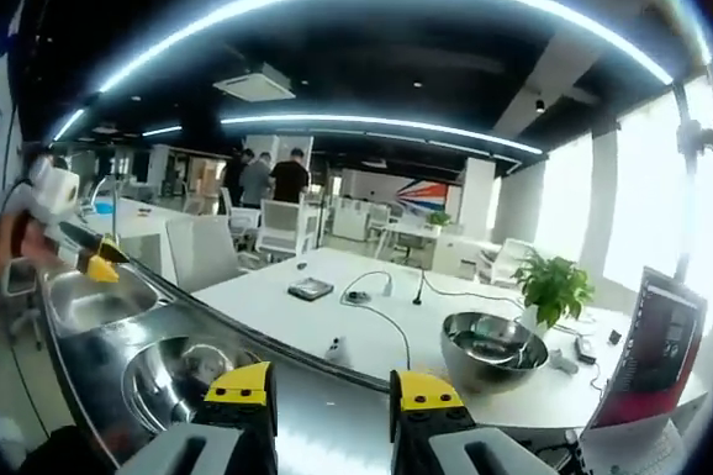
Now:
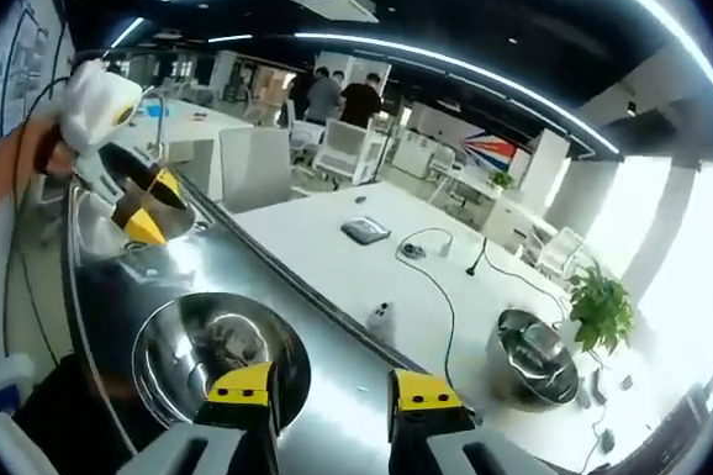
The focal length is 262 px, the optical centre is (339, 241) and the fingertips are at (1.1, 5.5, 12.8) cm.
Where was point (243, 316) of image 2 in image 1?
[212, 346]
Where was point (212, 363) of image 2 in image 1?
[192, 397]
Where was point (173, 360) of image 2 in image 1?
[155, 388]
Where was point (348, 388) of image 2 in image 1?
[316, 405]
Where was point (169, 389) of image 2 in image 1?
[157, 412]
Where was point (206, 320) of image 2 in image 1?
[180, 352]
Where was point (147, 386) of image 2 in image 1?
[136, 403]
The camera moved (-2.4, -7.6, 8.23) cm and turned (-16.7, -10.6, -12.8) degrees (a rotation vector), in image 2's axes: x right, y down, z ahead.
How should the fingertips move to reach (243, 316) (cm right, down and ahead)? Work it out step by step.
Same point in image 1: (212, 346)
Lens distortion: too large to triangulate
Depth ≈ 29.0 cm
Right of the camera ≈ -11.6 cm
Down from the camera ≈ 9.0 cm
Offset = (right, down, depth) − fingertips = (-11.6, 9.0, 29.0) − (1.1, 5.5, 12.8) = (-12.7, 3.5, 16.2) cm
Between the fingers? no
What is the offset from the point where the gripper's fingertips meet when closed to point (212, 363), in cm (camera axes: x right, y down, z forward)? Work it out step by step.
Same point in image 1: (192, 397)
Lens distortion: too large to triangulate
Depth ≈ 27.1 cm
Right of the camera ≈ -15.8 cm
Down from the camera ≈ 15.1 cm
Offset = (right, down, depth) − fingertips = (-15.8, 15.1, 27.1) − (1.1, 5.5, 12.8) = (-16.9, 9.6, 14.3) cm
Between the fingers? no
